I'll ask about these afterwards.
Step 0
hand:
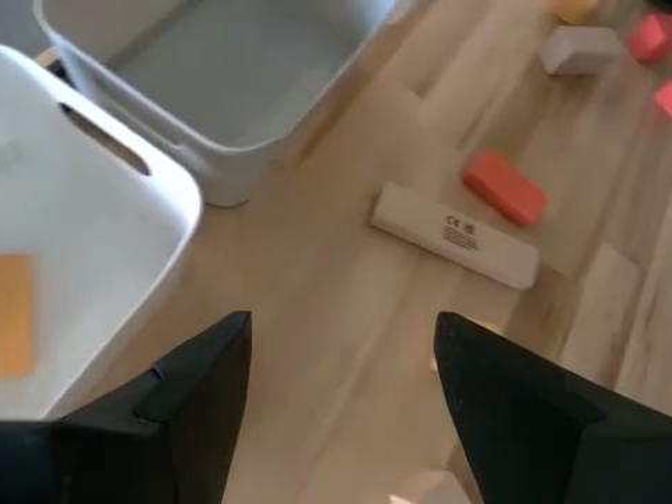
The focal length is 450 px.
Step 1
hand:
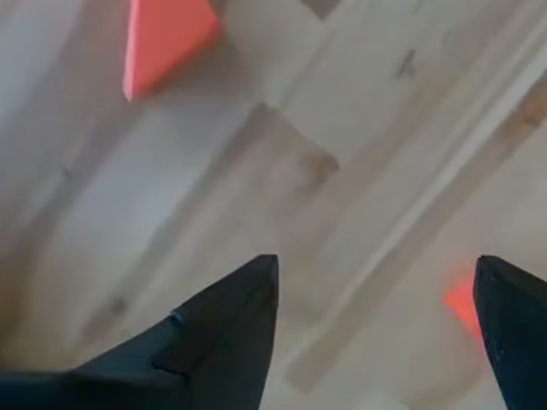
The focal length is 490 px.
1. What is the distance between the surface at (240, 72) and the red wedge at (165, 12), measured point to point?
3.8cm
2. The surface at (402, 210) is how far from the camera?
21.0cm
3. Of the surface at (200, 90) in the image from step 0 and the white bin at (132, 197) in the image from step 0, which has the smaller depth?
The white bin at (132, 197) in the image from step 0
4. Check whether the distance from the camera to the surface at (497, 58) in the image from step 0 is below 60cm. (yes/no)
Yes
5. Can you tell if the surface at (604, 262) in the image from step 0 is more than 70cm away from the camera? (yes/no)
No
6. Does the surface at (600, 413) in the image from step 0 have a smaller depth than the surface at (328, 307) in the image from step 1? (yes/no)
Yes
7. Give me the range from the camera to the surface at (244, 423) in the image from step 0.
24.1cm
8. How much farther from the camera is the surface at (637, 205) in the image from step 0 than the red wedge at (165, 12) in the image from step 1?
22.6cm
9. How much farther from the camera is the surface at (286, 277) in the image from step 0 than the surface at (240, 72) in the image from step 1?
8.8cm
